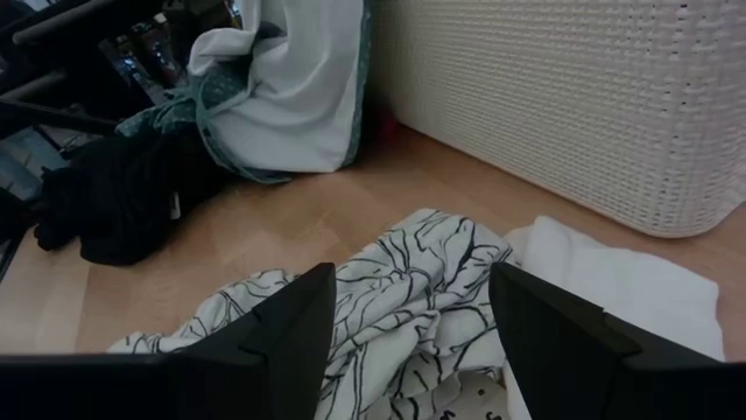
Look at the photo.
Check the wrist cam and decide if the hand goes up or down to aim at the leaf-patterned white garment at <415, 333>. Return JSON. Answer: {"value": "down"}
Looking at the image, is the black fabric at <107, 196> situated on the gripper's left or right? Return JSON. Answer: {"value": "left"}
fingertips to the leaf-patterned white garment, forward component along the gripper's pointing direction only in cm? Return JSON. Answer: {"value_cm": 2.9}
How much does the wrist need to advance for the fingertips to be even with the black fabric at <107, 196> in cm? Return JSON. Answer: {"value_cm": 24.9}
